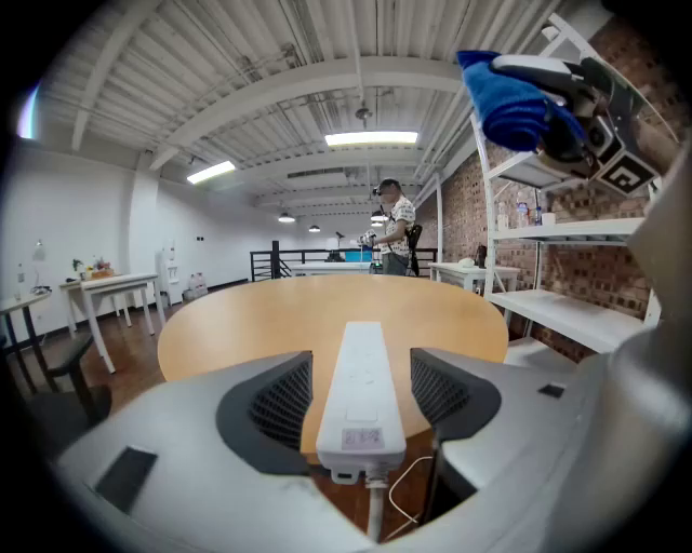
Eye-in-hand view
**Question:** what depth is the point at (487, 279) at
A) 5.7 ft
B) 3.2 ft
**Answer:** B) 3.2 ft

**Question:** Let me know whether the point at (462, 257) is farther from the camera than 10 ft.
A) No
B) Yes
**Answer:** A) No

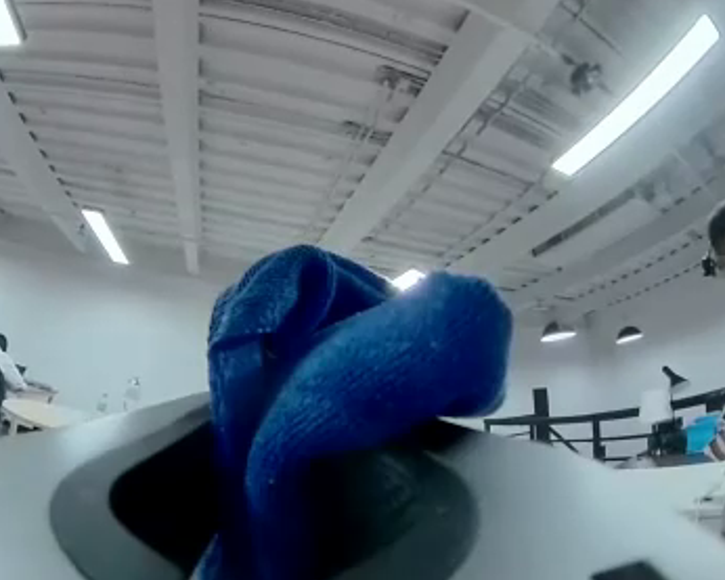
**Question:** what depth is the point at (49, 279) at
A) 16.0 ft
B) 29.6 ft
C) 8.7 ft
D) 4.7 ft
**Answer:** C) 8.7 ft

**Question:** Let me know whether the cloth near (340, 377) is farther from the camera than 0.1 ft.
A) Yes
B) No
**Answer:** A) Yes

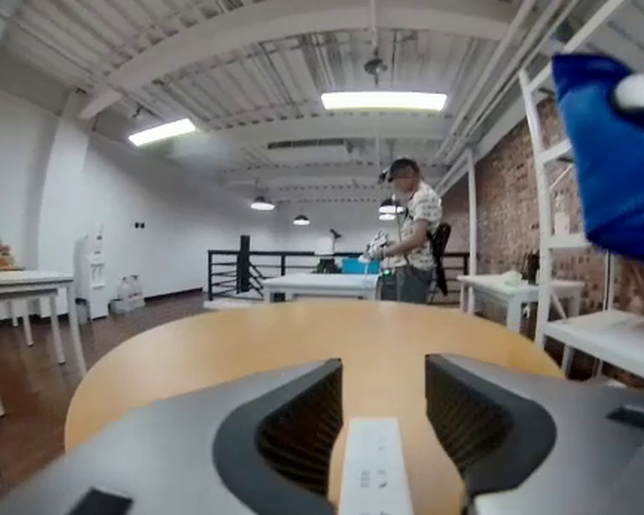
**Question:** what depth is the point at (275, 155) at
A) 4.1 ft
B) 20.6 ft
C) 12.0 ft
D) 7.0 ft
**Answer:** C) 12.0 ft

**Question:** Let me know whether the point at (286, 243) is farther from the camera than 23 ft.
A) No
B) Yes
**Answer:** A) No

